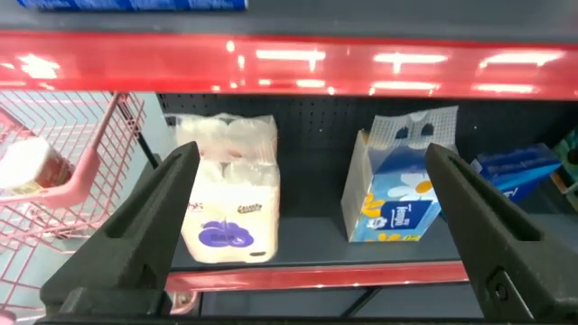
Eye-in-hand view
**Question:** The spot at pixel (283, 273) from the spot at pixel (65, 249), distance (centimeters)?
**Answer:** 94.8 centimeters.

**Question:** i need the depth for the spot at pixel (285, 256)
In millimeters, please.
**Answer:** 503 millimeters.

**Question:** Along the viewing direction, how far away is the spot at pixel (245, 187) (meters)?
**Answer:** 0.378 meters.

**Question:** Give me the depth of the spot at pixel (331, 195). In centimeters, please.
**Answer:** 58.9 centimeters.

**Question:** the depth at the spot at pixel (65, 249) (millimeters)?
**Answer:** 1030 millimeters.

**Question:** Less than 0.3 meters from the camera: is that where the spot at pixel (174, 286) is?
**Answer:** No.

